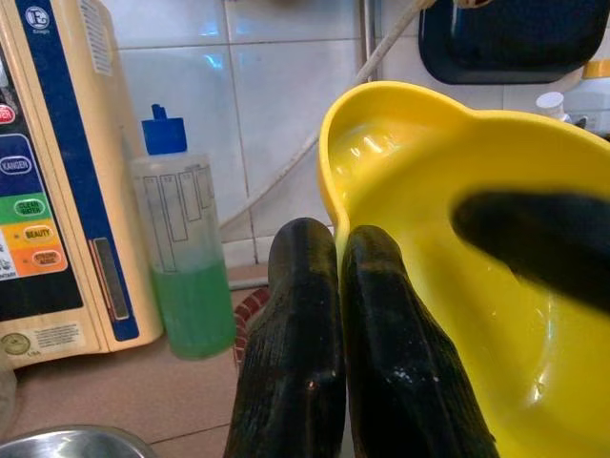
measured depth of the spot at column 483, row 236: 0.15 m
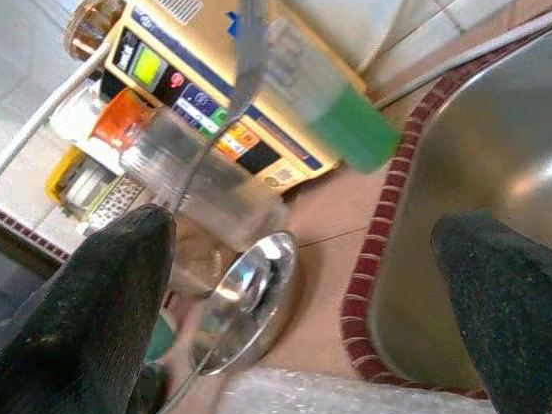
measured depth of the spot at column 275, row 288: 0.42 m
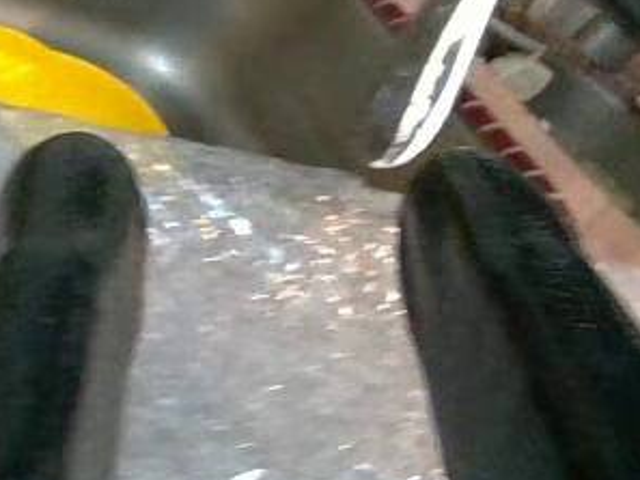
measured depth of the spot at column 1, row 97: 0.41 m
